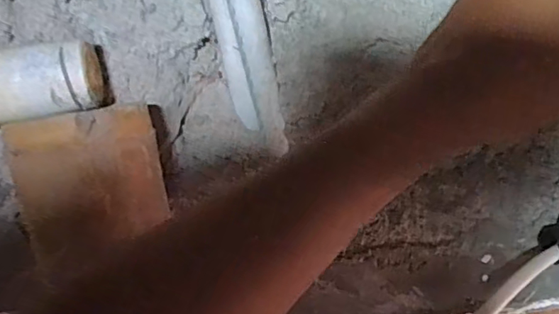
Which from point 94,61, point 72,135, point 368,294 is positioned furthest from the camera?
point 368,294

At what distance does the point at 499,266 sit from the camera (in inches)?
13.54

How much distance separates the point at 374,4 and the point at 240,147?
11.7 centimetres

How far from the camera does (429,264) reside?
1.125 feet

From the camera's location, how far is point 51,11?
301 millimetres

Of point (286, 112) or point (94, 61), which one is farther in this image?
point (286, 112)

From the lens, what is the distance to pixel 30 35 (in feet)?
0.99

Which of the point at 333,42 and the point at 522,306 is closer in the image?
the point at 333,42

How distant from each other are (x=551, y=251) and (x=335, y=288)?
14.0cm

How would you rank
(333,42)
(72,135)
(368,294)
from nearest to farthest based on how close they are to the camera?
(72,135)
(333,42)
(368,294)

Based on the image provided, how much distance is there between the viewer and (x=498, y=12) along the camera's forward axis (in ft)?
0.65

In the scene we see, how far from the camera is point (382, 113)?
7.92 inches

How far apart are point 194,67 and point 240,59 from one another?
0.120ft

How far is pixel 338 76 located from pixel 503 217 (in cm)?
14.5

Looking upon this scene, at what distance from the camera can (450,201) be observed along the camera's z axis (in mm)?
331

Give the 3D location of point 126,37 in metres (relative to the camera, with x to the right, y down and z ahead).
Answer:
(-0.081, -0.064, 0.309)

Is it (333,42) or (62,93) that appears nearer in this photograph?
(62,93)

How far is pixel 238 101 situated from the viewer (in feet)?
1.07

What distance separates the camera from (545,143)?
0.33 m

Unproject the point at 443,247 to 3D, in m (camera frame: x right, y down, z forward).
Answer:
(0.109, 0.060, 0.340)

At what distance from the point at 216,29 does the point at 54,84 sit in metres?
0.09

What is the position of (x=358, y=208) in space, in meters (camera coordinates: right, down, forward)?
(0.033, 0.021, 0.216)

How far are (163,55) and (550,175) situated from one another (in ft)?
0.84
